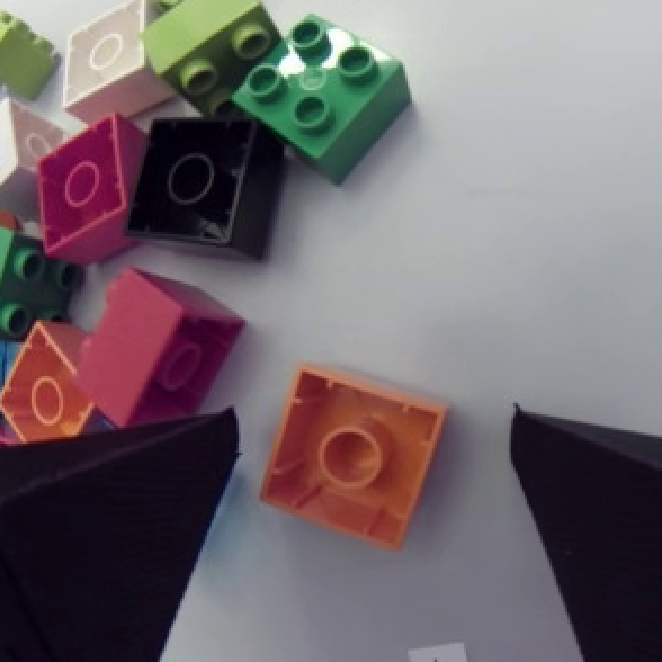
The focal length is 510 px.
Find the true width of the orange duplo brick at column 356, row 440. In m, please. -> About 0.03 meters.
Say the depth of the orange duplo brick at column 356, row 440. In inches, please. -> About 4 inches from the camera.
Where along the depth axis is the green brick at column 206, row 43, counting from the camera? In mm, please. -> About 110 millimeters from the camera.
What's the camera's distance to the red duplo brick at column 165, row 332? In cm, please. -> Close to 10 centimeters.
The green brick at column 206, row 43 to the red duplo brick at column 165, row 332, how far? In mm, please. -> Approximately 70 millimeters.
